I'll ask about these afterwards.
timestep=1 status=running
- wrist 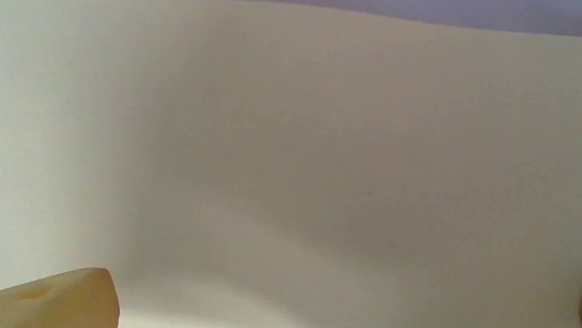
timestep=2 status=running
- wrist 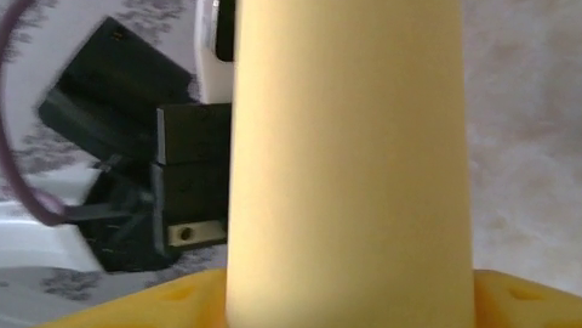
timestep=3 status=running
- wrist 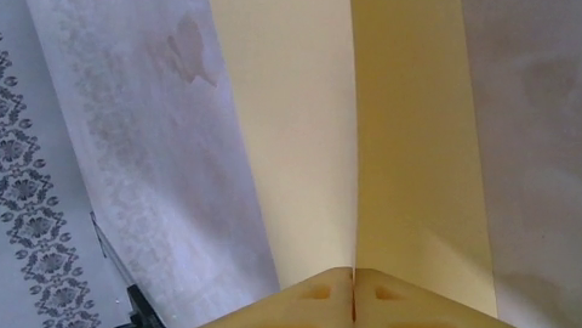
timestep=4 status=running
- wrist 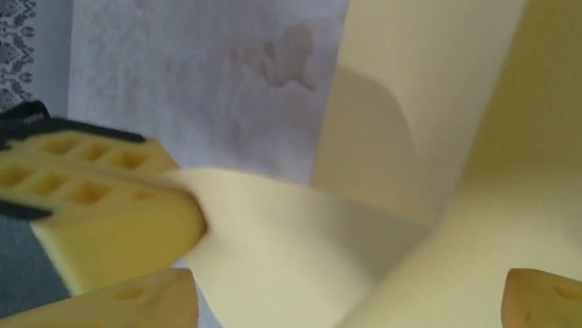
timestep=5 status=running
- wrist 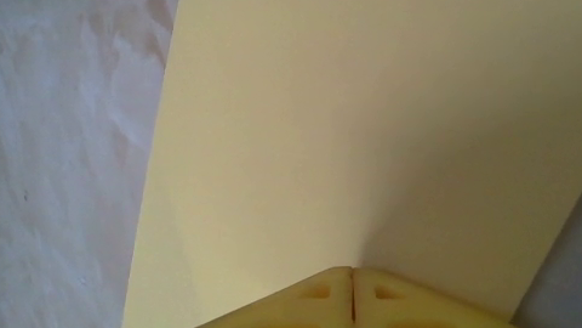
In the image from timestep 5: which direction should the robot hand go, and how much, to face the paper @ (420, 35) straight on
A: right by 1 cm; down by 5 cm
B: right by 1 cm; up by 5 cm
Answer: B: right by 1 cm; up by 5 cm
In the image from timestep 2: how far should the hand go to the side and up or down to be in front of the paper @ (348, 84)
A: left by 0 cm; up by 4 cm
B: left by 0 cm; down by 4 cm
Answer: A: left by 0 cm; up by 4 cm
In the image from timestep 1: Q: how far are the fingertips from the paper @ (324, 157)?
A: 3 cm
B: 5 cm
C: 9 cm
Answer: A: 3 cm
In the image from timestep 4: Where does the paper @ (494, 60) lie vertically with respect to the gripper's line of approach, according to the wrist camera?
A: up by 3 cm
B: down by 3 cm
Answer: A: up by 3 cm
